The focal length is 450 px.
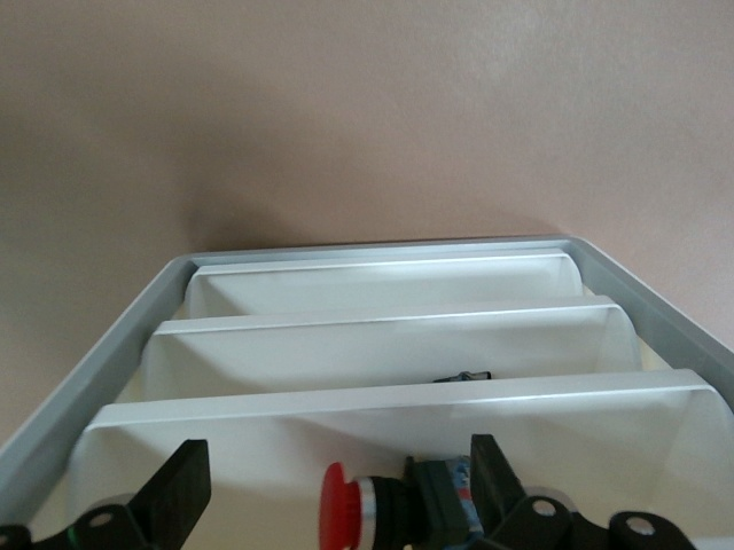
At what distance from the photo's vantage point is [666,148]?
0.947 feet

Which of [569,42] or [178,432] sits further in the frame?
[569,42]

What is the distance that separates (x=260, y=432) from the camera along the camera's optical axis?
175 millimetres

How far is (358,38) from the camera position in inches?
10.05

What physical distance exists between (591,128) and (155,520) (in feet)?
0.995

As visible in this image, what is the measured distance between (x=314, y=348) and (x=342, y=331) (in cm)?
1.9

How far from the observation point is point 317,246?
1.016 ft

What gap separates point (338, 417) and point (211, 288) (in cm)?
16.2

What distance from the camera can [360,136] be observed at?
0.281 m

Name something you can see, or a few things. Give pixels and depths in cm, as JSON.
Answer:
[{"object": "uppermost drawer", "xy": [403, 402], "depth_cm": 17.4}, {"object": "button", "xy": [379, 509], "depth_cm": 16.7}]

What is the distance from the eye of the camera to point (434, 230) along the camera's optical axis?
312 mm

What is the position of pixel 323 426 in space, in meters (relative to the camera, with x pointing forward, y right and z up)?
(0.175, -0.018, -0.058)

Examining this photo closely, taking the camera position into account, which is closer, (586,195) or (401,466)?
(401,466)

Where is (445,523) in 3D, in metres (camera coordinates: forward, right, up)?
(0.163, 0.028, -0.090)

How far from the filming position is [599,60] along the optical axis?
0.864 ft

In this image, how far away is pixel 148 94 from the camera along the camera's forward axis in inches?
10.47

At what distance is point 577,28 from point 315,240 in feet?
0.675

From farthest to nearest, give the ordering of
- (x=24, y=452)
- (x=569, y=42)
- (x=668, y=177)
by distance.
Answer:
(x=668, y=177) → (x=569, y=42) → (x=24, y=452)
